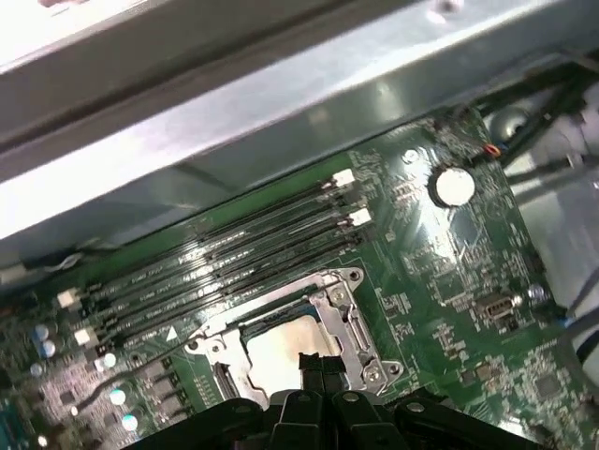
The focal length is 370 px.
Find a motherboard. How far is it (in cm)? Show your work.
Position in the image: (387, 258)
Opposite edges: (45, 281), (545, 280)
Span in pixels = sqrt((545 - 45)^2 + (281 - 280)^2) = 500 px
Real span ≈ 27.5 cm
Depth = focal length * real span / span in pixels = 370 * 27.5 / 500 = 20.4 cm
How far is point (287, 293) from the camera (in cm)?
20.0
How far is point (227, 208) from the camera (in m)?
0.197
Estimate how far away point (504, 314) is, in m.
0.202
